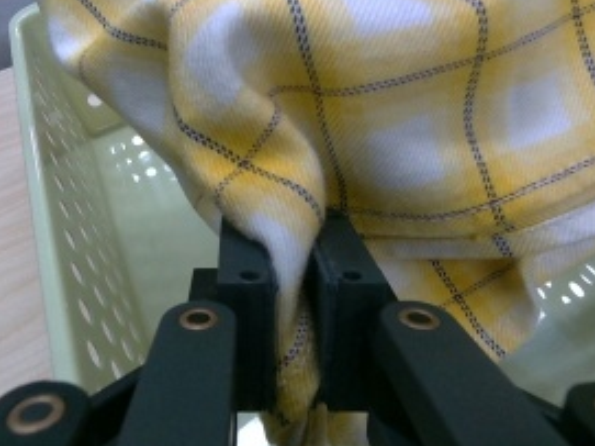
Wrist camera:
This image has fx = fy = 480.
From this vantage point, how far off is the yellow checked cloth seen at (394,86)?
8.3 centimeters
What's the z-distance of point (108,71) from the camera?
8.7 centimeters
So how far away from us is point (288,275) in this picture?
8.3 centimeters
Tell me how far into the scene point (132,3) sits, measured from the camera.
9.1 centimeters
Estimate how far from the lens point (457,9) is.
8.0 centimeters
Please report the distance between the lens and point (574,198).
9.5 centimeters
